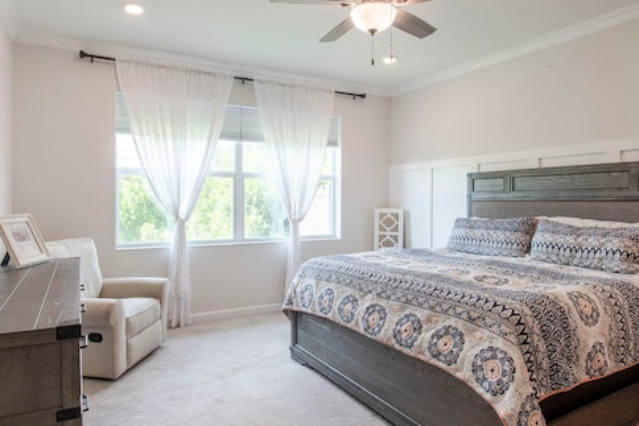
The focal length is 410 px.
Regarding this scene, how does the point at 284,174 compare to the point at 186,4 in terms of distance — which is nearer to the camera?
the point at 186,4

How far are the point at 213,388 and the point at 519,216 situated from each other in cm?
293

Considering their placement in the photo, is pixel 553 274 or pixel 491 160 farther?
pixel 491 160

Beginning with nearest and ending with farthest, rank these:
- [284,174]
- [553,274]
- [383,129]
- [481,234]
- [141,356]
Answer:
[553,274] → [141,356] → [481,234] → [284,174] → [383,129]

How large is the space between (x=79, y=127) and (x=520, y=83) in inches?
158

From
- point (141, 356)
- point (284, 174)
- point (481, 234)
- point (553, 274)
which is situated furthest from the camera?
point (284, 174)

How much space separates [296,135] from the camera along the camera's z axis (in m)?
4.49

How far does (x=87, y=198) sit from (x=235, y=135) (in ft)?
5.14

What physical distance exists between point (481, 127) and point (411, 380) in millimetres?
2918

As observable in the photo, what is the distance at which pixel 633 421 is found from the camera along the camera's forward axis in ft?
7.82

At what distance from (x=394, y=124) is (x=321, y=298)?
313 centimetres

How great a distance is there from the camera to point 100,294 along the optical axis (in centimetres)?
320

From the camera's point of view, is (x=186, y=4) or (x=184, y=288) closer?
(x=186, y=4)

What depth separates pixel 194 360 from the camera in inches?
122

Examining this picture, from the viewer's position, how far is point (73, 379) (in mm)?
963

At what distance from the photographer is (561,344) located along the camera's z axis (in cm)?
180

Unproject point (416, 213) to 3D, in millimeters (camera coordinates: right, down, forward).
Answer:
(1141, 0, 4911)

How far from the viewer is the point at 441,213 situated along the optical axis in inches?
180

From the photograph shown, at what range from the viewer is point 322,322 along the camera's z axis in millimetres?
2849

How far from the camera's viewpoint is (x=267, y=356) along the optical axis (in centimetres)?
322

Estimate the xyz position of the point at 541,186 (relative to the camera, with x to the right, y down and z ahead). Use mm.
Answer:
(1893, -226, 3609)

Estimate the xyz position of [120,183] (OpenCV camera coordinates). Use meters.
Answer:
(-1.90, -0.28, 3.76)

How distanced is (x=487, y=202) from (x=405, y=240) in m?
1.25
